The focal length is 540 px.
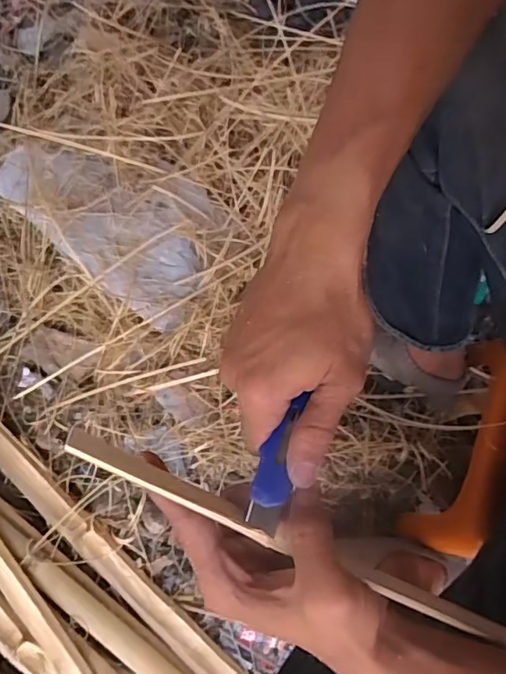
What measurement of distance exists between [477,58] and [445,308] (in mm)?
294

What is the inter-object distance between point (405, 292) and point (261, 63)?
16.78 inches

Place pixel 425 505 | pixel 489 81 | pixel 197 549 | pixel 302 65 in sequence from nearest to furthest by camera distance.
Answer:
pixel 197 549 < pixel 489 81 < pixel 425 505 < pixel 302 65

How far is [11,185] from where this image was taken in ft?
2.67

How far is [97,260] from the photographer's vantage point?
2.544 ft

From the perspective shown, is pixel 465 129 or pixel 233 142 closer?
pixel 465 129

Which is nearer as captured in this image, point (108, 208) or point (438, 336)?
point (438, 336)

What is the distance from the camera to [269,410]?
294mm

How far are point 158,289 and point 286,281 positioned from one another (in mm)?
482

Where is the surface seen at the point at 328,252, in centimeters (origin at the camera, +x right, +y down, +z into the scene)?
(4.1, -4.6, 29.8)

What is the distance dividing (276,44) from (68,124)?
320mm

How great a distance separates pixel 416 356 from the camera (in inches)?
27.30

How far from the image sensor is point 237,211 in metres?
0.77

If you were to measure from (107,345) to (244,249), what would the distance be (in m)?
0.24

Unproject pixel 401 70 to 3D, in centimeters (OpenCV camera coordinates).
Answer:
(7.9, -14.0, 29.4)

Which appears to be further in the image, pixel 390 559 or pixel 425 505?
pixel 425 505

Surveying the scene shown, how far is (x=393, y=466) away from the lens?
73.6 centimetres

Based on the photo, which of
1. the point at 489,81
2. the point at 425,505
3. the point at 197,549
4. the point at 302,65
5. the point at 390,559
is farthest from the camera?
the point at 302,65

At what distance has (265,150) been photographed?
76.8cm

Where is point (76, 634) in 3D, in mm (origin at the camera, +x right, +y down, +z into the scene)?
(-232, 390, 685)

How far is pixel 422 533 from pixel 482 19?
1.875 feet

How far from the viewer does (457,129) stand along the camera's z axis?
0.39 m

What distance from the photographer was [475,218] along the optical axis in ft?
1.41
